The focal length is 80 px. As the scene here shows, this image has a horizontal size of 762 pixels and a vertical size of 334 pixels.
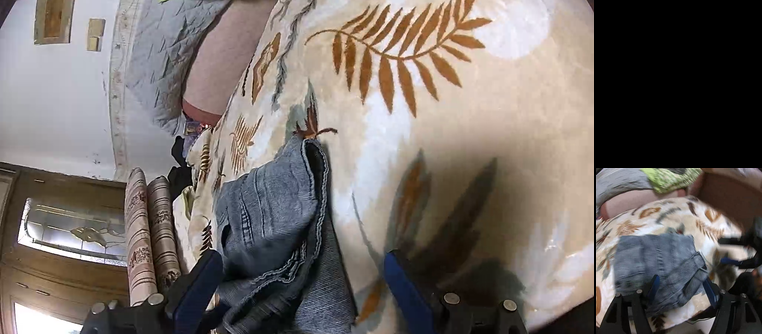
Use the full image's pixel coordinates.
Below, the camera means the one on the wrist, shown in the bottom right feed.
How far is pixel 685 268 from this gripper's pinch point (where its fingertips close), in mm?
28

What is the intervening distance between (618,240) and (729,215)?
2.178 ft

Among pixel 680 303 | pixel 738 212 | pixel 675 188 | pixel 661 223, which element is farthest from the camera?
pixel 675 188

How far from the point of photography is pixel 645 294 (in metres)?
0.067

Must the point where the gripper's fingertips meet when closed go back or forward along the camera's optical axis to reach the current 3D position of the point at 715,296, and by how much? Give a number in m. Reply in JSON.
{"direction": "back", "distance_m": 0.063}

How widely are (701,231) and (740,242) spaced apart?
0.600 feet

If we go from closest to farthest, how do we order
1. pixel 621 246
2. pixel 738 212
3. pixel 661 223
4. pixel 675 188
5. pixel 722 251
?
1. pixel 621 246
2. pixel 722 251
3. pixel 661 223
4. pixel 738 212
5. pixel 675 188

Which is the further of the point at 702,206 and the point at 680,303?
the point at 702,206

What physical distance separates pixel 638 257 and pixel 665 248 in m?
0.068

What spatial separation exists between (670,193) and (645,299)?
69.7 centimetres

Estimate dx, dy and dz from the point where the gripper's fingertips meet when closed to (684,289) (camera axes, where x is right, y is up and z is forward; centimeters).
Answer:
(0.9, -3.2, 1.1)

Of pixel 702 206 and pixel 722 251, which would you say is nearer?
pixel 722 251

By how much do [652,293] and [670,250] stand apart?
4.83 inches

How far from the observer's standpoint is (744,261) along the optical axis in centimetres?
14.7

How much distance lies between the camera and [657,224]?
0.307m

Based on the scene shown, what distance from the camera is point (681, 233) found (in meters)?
0.278

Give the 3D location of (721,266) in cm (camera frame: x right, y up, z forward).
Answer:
(12.7, -4.5, 20.6)

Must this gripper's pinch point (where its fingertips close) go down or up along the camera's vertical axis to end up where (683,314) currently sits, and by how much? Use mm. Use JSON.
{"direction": "down", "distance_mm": 103}

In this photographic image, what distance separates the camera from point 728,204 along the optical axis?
1.369ft

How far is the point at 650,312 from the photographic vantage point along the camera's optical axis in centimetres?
10.9

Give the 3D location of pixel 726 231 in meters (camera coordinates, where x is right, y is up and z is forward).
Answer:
(0.219, 0.096, 0.308)

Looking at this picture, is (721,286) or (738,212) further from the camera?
(738,212)

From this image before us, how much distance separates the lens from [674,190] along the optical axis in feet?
1.683

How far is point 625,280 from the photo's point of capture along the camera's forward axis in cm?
12.5

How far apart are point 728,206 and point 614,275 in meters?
0.706

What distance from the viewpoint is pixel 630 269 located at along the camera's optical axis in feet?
0.460

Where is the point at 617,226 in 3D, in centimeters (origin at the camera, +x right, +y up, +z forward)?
(-33.2, 14.0, 30.9)
